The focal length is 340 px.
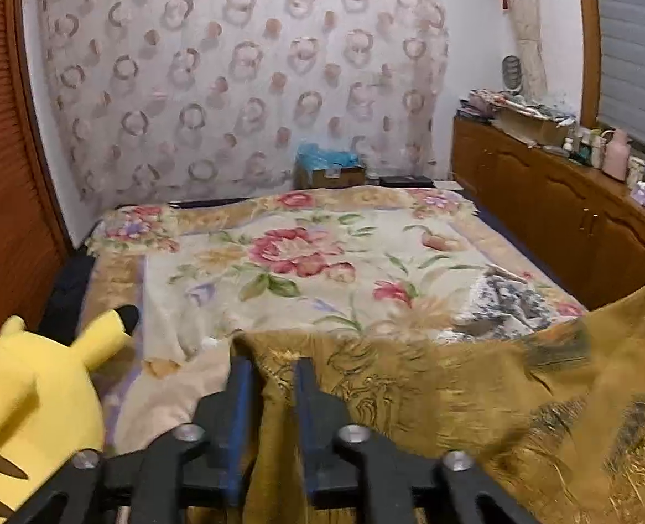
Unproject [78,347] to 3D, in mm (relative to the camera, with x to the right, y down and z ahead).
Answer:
(-339, 117, 380)

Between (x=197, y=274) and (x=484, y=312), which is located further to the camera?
(x=197, y=274)

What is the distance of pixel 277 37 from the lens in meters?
1.45

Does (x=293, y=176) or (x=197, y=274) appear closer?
(x=197, y=274)

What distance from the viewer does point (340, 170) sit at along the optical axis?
168.7 cm

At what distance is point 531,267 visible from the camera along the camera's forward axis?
0.92 metres

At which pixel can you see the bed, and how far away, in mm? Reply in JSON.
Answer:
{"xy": [320, 268], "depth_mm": 872}

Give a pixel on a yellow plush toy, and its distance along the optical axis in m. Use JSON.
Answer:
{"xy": [16, 412], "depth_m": 0.241}

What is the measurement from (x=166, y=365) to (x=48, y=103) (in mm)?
1627

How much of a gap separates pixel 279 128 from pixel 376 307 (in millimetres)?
1284

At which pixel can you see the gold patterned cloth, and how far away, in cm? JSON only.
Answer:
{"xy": [475, 412], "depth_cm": 17.3}

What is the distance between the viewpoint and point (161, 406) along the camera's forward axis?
0.20 metres

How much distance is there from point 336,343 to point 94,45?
6.012ft

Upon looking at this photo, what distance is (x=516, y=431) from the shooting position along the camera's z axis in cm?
17.2

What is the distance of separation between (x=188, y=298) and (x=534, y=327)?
776 mm

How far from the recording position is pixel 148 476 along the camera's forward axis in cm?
5.3

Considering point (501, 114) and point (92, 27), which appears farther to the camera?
point (501, 114)

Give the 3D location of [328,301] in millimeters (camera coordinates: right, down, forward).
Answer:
(13, 87, 761)

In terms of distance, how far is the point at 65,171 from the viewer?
140.1 cm

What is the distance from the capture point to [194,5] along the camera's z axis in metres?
1.23
